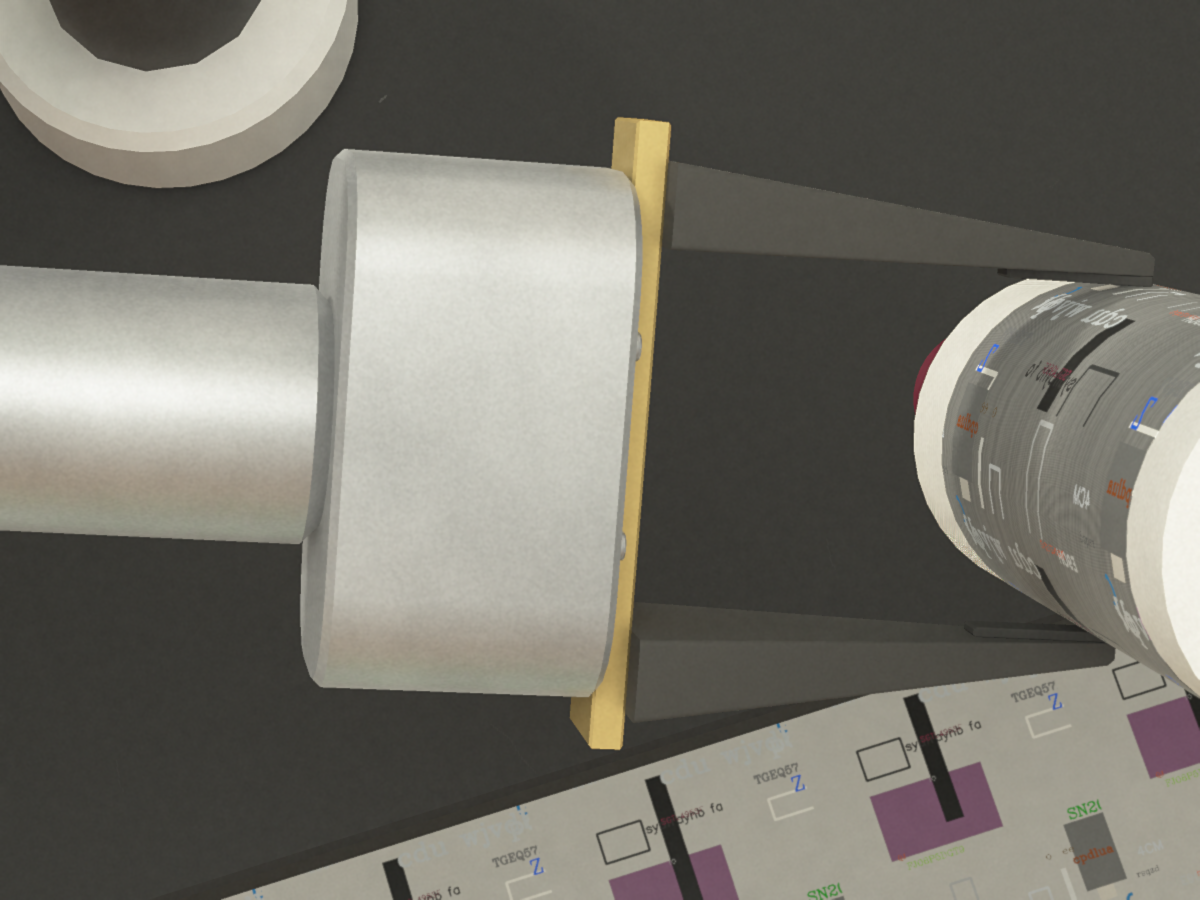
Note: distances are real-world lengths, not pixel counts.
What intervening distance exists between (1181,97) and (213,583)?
30.2cm

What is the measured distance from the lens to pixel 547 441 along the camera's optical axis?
476 millimetres

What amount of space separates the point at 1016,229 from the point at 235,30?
1.066 feet

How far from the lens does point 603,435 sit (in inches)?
18.80

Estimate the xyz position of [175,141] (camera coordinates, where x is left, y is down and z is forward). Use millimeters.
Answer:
(114, -83, 770)

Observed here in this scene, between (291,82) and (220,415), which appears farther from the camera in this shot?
(291,82)

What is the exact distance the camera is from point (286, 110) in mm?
780

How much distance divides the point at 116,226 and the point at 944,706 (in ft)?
3.07

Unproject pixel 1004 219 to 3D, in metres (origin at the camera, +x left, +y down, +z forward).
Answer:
(-0.112, -0.064, 0.800)

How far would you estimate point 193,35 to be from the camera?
75.8 cm

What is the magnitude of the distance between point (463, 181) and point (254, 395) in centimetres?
4.9

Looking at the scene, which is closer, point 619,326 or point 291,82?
point 619,326

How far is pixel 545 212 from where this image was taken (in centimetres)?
47.5

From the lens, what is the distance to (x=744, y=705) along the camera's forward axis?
1.642 ft

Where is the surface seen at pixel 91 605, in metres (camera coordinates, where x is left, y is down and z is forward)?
(0.136, 0.042, 0.770)

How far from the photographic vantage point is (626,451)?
48.0 cm

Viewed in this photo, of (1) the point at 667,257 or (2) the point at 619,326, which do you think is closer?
(2) the point at 619,326

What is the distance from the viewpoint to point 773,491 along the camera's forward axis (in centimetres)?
77.9

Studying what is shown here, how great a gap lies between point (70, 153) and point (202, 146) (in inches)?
1.66

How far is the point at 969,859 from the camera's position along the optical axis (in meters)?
1.62

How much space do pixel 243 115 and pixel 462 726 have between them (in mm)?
173
